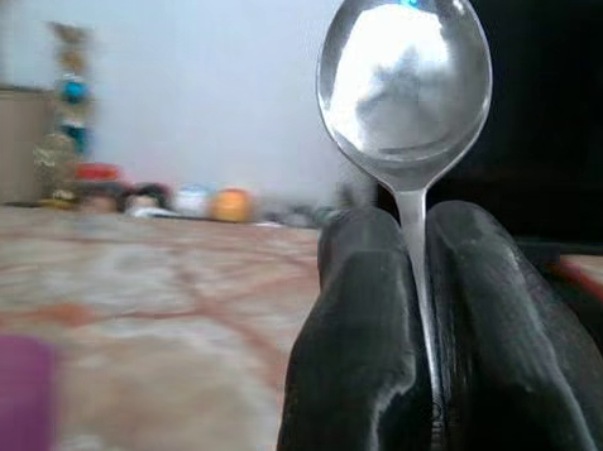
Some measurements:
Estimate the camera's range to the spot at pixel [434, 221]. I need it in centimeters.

It's about 9.1 cm away.

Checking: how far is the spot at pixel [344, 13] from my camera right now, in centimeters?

Roughly 11.6 cm from the viewpoint.

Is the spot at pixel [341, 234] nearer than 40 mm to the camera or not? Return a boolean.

false

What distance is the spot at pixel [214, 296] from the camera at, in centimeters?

The camera is 51.2 cm from the spot at pixel [214, 296].

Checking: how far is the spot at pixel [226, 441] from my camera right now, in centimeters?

About 29.9 cm from the camera.

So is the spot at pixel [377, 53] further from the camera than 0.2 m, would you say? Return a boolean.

false

